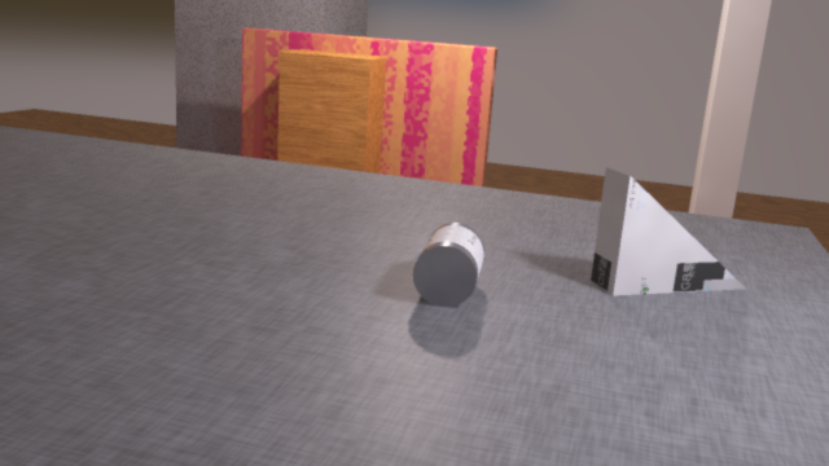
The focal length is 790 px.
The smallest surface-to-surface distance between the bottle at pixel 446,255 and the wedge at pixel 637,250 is 122mm.
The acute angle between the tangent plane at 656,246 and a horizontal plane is 90°.
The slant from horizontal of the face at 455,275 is 90°.
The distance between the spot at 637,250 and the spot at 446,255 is 210mm.
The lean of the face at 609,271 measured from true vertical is 0°.
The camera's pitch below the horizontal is 15°.
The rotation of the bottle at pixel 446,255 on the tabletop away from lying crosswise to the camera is 80°.
